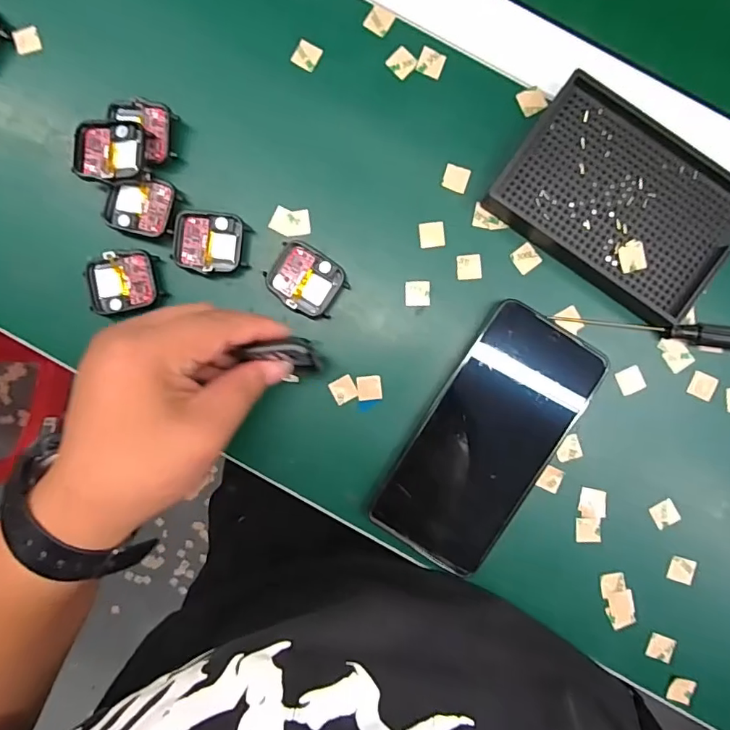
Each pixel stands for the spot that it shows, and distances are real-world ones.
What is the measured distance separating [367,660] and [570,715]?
122 millimetres

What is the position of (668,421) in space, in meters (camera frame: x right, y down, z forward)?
(0.193, 0.036, 0.321)

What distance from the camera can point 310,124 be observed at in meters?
0.325

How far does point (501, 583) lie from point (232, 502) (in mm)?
301

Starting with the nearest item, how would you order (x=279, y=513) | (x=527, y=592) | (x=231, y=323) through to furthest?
(x=231, y=323), (x=527, y=592), (x=279, y=513)

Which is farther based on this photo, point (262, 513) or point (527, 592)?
point (262, 513)

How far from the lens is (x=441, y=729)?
0.785ft

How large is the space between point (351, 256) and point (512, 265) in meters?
0.103

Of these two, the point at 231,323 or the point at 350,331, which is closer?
the point at 231,323

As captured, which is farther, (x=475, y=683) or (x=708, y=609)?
(x=708, y=609)

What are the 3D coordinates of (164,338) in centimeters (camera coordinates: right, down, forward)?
(-9.3, -1.2, 23.3)

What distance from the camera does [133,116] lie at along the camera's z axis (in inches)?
12.53

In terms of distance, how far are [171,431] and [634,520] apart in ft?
0.934

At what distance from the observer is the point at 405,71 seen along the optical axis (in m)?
0.321

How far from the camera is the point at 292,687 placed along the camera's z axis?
0.223 metres

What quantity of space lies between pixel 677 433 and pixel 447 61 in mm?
278

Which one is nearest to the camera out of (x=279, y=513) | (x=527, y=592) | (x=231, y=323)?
(x=231, y=323)

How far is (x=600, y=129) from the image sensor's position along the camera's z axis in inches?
11.99

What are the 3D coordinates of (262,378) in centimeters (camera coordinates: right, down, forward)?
(-5.7, 0.7, 28.3)

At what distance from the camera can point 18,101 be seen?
0.330m

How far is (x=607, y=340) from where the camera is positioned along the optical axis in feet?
1.045

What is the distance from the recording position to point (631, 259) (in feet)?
1.000

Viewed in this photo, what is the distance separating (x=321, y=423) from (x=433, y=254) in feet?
0.426
